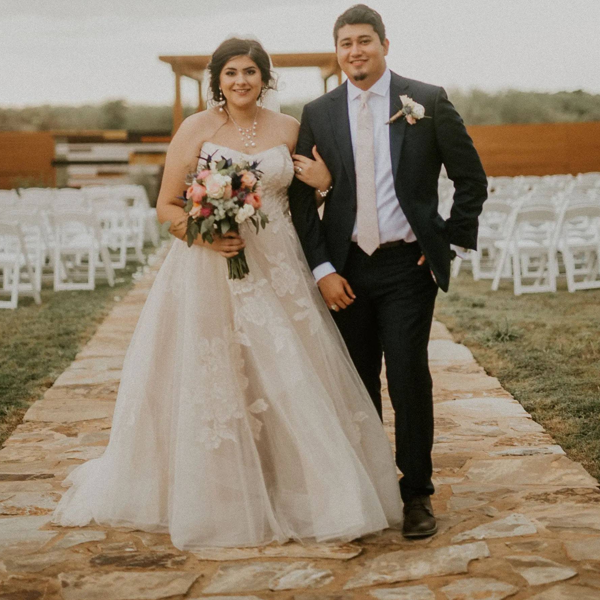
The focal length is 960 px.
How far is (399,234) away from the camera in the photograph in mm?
3618

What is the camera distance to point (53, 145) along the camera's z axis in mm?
26784

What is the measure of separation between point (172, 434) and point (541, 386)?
10.0 feet

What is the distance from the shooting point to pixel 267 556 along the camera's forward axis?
11.4 feet

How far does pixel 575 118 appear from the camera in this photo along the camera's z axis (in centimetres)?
3465

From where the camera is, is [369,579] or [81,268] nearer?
[369,579]

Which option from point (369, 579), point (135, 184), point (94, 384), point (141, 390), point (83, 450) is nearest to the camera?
point (369, 579)

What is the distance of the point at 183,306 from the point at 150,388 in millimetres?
354

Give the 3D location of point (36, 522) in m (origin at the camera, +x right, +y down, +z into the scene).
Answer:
(-1.07, 0.91, 3.93)

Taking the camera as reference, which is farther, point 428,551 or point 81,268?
point 81,268

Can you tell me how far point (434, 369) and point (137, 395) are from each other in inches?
133

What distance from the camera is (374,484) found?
3.74 meters

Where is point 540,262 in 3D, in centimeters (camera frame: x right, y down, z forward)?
(280, -43, 1124)

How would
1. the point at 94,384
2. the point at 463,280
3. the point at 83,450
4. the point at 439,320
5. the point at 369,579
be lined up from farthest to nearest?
the point at 463,280 > the point at 439,320 > the point at 94,384 > the point at 83,450 > the point at 369,579

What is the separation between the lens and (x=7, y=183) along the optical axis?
26.9 metres

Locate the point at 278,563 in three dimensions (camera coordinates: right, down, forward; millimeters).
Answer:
(-75, 927, 3411)

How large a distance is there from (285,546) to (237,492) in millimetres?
268

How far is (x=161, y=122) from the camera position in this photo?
3317 cm

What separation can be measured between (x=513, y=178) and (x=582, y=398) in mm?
14200

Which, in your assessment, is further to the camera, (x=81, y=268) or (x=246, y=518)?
(x=81, y=268)

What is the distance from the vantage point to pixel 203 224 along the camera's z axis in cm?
347

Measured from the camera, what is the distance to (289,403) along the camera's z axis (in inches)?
145

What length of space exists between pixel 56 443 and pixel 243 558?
2.01 metres
